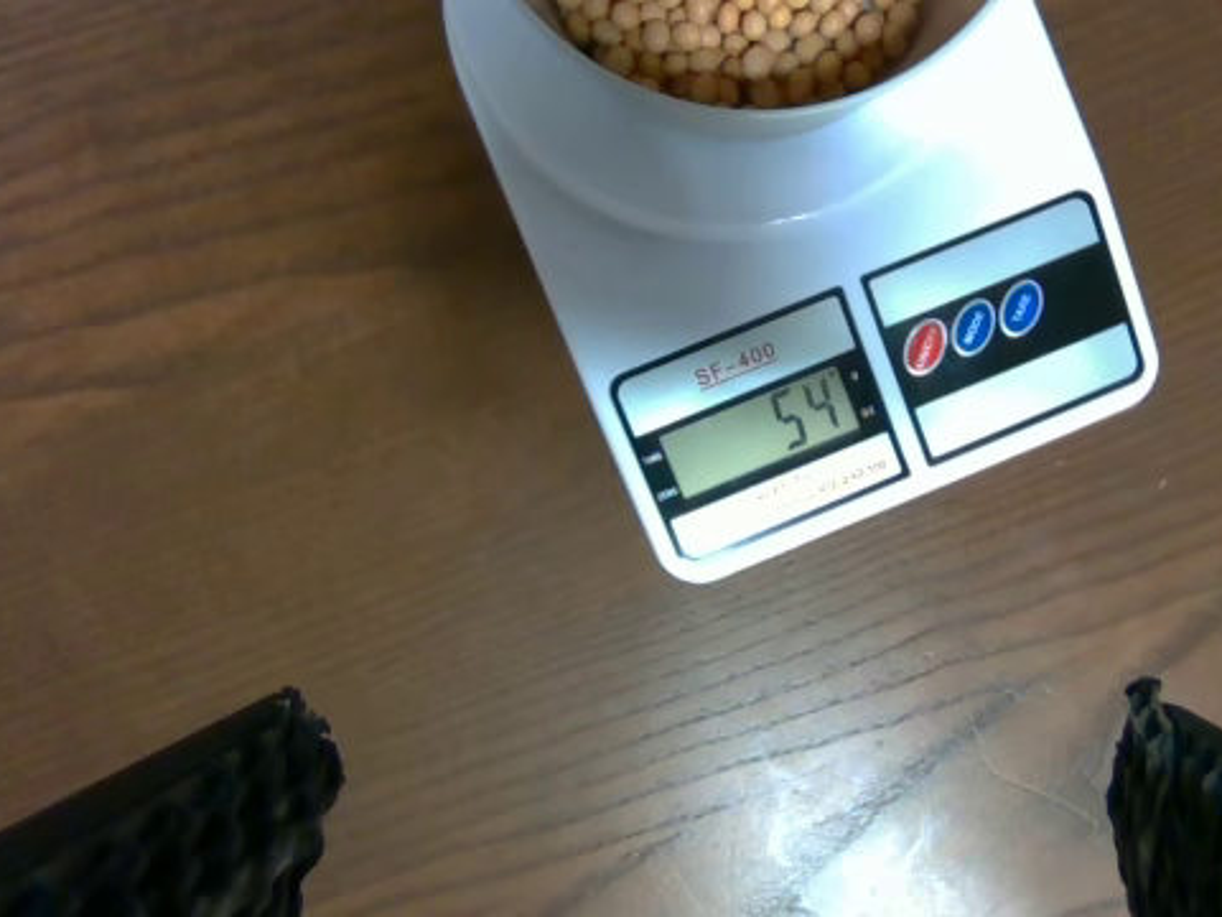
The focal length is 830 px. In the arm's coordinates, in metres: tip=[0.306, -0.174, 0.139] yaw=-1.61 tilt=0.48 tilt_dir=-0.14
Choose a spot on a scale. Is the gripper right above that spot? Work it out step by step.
Scale: at (841, 291)
Spot straight below the gripper: (695, 587)
Offset right in the image ≈ 0.038 m
Offset up in the image ≈ 0.083 m
Image right, in the arm's axes = (cos(yaw), sin(yaw)) = (cos(-1.61), sin(-1.61)) = (-0.039, -0.999)
Image up, in the arm's axes = (-sin(yaw), cos(yaw)) = (0.999, -0.039)
Move = offset right * image right + offset up * image up = 0.038 * (-0.039, -0.999) + 0.083 * (0.999, -0.039) = (0.081, -0.041) m
New position = tip + move = (0.306, -0.174) + (0.081, -0.041) = (0.387, -0.215) m
Distance to move = sqrt(0.081^2 + (-0.041)^2) = 0.091 m
Lined up (within 0.02 m)? 0.091 >= 0.02, so no
